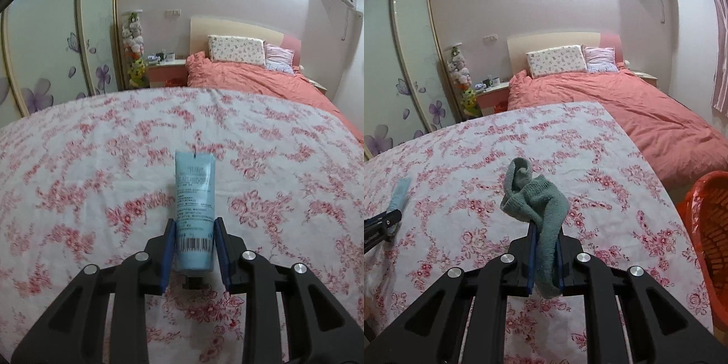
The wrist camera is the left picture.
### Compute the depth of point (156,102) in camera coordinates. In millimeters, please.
276 millimeters.

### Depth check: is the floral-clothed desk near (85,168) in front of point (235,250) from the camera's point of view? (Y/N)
N.

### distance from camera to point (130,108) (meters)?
0.266 meters.

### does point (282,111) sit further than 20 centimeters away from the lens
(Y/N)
Y.

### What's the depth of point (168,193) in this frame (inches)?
6.1 inches.

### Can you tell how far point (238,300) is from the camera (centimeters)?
9.5 centimeters.

